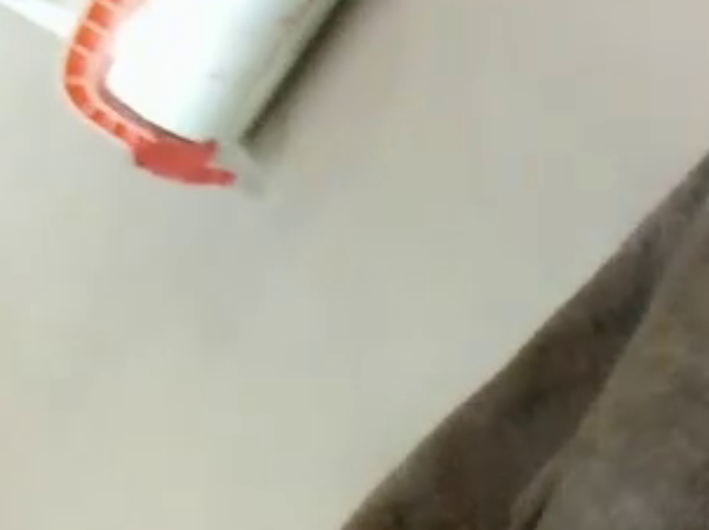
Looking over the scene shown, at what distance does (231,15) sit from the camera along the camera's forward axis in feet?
0.85

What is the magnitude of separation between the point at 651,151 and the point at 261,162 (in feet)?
0.47

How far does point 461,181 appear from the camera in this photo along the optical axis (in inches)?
9.99

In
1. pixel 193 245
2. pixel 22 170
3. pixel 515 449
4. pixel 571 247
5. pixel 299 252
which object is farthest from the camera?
pixel 22 170

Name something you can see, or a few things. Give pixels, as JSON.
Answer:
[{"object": "cloth", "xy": [689, 446]}]

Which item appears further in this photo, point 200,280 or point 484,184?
point 200,280

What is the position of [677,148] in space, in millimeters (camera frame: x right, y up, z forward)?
(85, 31, 215)

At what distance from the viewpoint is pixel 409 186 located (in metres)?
0.27

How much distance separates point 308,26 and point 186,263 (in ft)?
0.33

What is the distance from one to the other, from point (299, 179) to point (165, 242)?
0.07 m

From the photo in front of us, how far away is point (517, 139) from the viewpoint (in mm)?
245

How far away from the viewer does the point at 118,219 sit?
353mm

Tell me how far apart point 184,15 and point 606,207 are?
14.1 centimetres

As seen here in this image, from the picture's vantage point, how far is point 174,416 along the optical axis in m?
0.31

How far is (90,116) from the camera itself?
0.28 meters

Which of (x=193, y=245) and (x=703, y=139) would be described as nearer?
(x=703, y=139)

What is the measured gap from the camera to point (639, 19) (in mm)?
226

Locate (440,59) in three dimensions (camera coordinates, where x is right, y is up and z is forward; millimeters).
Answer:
(27, 65, 265)
